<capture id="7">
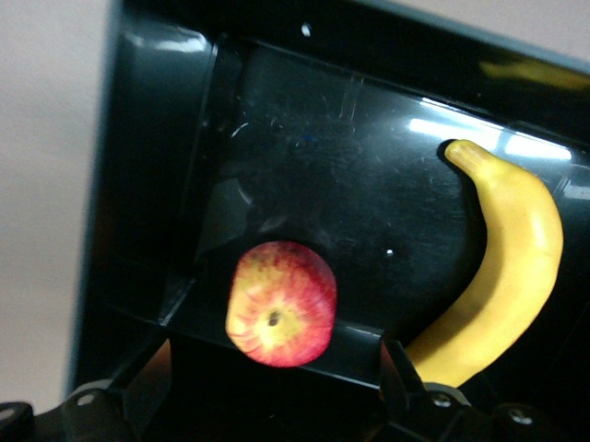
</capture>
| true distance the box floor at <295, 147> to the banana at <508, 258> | 0.150 meters. |
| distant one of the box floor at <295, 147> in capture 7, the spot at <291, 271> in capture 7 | The box floor at <295, 147> in capture 7. |
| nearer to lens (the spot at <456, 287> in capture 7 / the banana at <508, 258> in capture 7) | The banana at <508, 258> in capture 7. |
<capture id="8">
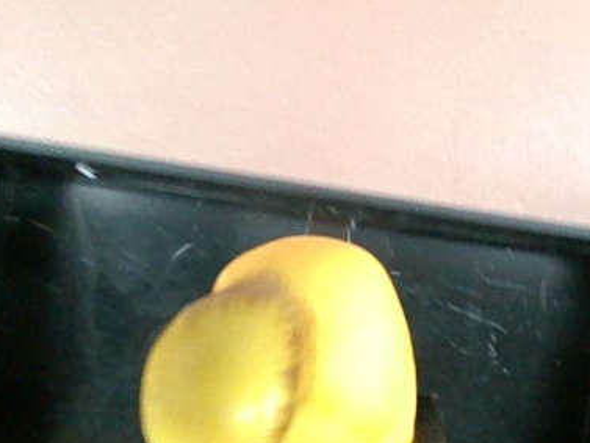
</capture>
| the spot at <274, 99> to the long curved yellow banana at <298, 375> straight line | 0.213 meters. |
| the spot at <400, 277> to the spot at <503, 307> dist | 0.054 meters. |
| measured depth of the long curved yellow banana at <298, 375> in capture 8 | 0.099 meters. |
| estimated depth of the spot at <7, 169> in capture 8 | 0.302 meters. |
